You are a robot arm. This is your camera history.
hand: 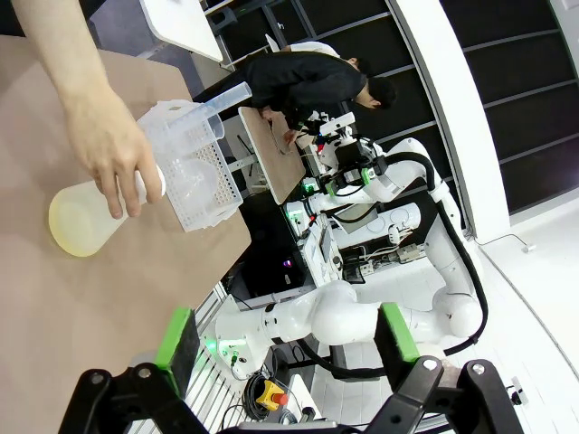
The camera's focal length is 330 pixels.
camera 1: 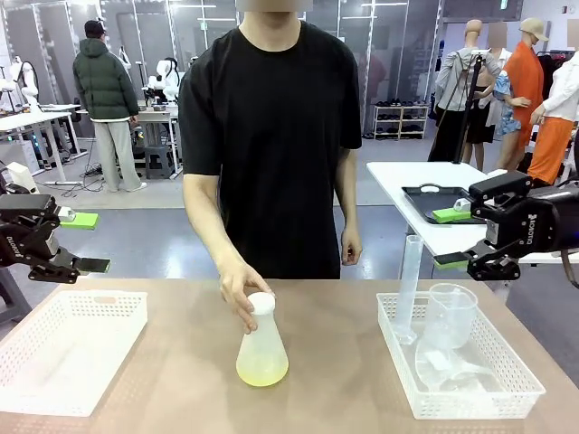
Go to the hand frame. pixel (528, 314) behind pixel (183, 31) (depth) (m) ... 1.52
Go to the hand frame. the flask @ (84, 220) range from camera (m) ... 0.42
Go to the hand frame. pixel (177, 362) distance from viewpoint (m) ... 0.11
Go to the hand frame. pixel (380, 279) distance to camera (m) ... 4.82
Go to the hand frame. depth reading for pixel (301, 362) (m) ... 2.88
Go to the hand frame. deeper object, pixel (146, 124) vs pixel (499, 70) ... pixel (499, 70)
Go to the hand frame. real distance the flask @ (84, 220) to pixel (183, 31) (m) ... 0.95
